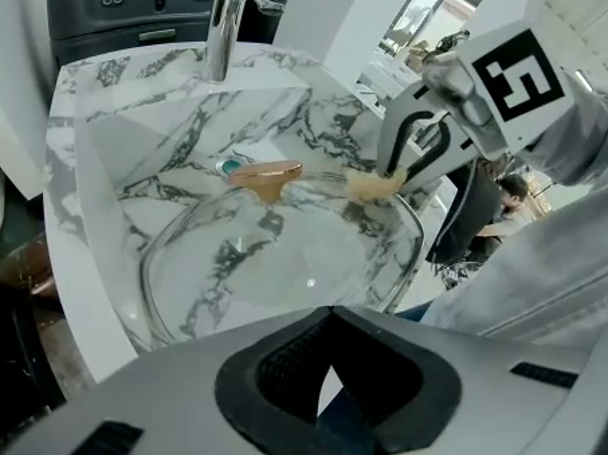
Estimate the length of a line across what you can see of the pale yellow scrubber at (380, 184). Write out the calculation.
Real size ≈ 5.8 cm
Opposite edges: (346, 186), (403, 184)
Size in pixels = sqrt((403 - 346)^2 + (186 - 184)^2) = 57 px
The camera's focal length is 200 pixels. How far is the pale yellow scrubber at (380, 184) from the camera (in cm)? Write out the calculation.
Depth = focal length * real size / size in pixels = 200 * 5.8 / 57 = 20.4 cm
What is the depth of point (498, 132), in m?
0.142
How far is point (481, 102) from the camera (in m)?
0.132
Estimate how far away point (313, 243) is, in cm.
33.5
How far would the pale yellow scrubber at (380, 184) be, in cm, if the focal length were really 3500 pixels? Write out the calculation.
Depth = focal length * real size / size in pixels = 3500 * 5.8 / 57 = 356.1 cm
